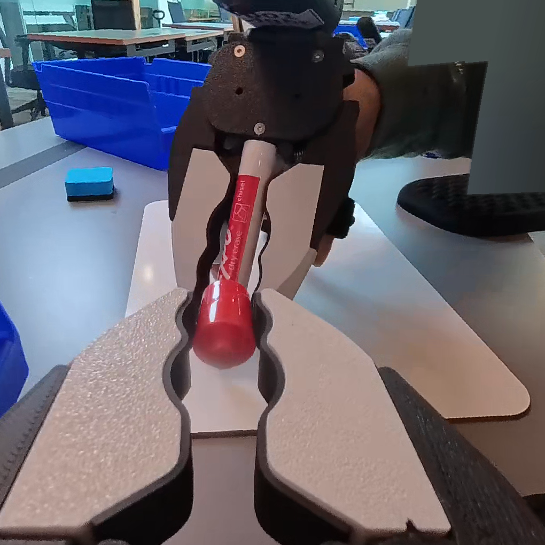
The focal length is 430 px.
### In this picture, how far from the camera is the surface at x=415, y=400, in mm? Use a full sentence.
The surface at x=415, y=400 has a depth from the camera of 88 mm.

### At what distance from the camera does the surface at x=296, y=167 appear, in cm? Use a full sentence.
The range from the camera to the surface at x=296, y=167 is 22.6 cm.

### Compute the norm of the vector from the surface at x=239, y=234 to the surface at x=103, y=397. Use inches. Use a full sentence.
The distance separating the surface at x=239, y=234 and the surface at x=103, y=397 is roughly 6.0 in.

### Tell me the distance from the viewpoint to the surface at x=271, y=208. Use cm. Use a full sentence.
Seen from the camera, the surface at x=271, y=208 lies at a depth of 22.6 cm.

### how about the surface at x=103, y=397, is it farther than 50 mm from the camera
yes

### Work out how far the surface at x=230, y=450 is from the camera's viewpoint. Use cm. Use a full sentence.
The distance between the lens and the surface at x=230, y=450 is 19.5 cm.

